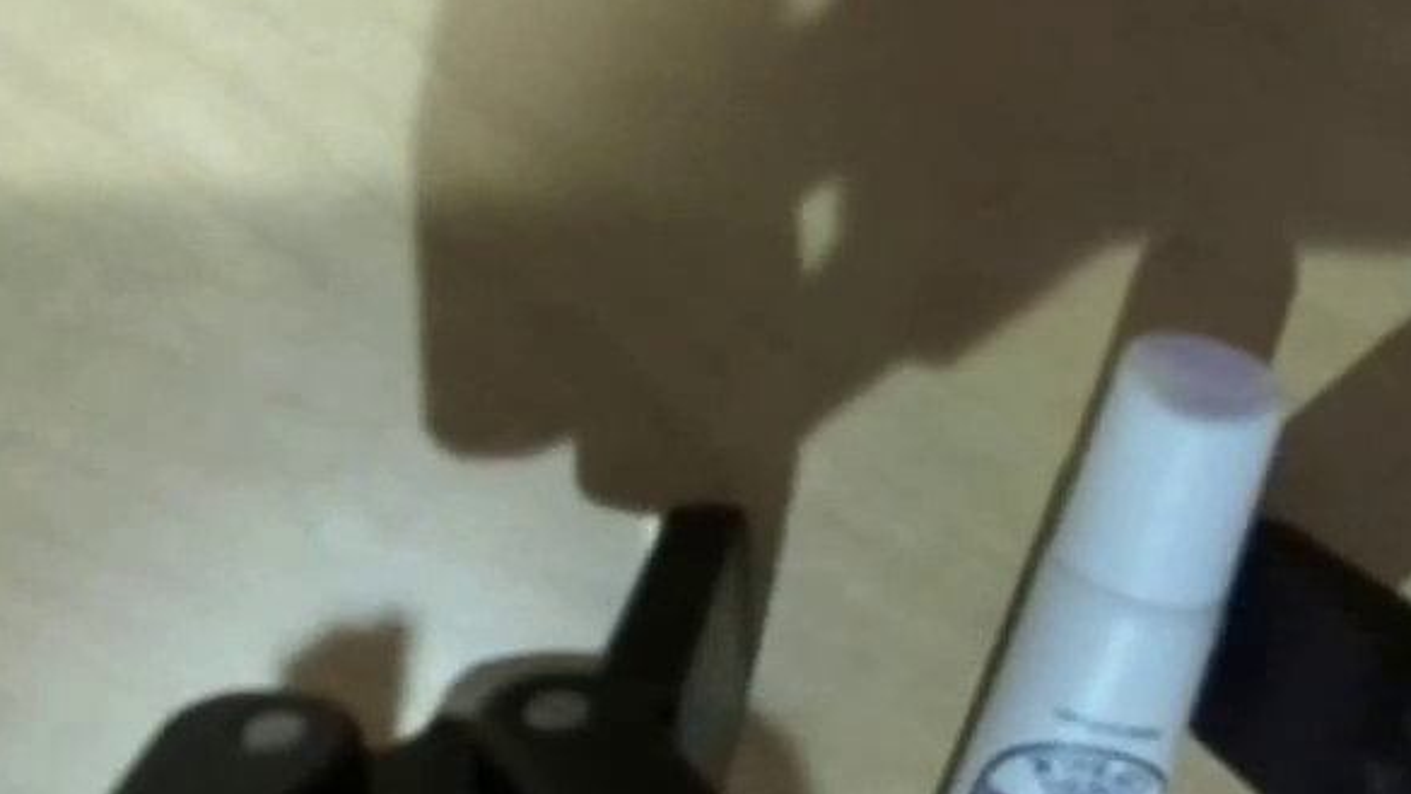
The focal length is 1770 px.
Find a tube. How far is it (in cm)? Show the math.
Pixel: (1108, 676)
Endpoints: (1003, 638), (1201, 692)
Span in the image = √((1201 − 1003)² + (692 − 638)²) = 205 px
True span ≈ 1.7 cm
Depth = focal length × true span / span in the image = 1770 × 1.7 / 205 = 14.7 cm
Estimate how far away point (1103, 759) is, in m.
0.146
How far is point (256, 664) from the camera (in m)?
0.169
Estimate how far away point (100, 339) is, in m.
0.158
